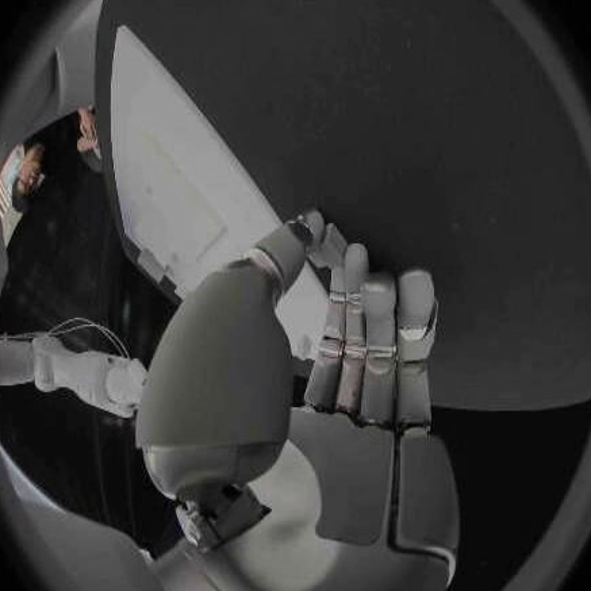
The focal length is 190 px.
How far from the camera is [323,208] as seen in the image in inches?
4.44

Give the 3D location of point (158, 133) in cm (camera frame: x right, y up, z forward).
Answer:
(-11.1, 10.8, 10.2)

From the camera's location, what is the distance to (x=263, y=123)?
0.284 ft

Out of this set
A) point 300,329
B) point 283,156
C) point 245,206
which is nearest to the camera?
point 283,156

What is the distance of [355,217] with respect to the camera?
10.7cm

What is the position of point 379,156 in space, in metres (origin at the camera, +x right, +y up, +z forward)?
(0.042, 0.056, 0.077)

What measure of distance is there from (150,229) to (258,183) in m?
0.221

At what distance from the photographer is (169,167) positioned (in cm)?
12.6

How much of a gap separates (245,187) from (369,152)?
0.279 ft

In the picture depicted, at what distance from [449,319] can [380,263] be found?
79mm

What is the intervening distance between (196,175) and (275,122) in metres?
0.081

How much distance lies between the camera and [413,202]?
83 mm

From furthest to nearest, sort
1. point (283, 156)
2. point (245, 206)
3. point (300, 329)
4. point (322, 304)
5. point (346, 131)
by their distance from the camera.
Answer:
point (300, 329)
point (322, 304)
point (245, 206)
point (283, 156)
point (346, 131)

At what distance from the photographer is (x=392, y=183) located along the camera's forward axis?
0.083m

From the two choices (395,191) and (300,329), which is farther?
(300,329)

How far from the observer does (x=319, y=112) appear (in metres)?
0.073

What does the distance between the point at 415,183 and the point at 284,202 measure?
0.272 ft

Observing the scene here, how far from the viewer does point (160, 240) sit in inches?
9.13

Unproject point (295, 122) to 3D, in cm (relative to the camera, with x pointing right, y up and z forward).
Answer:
(0.0, 7.3, 8.1)

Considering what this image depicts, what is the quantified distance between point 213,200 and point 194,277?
181 mm

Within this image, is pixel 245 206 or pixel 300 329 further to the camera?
pixel 300 329

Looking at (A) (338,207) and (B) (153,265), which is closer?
(A) (338,207)

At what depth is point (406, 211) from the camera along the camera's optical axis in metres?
0.089
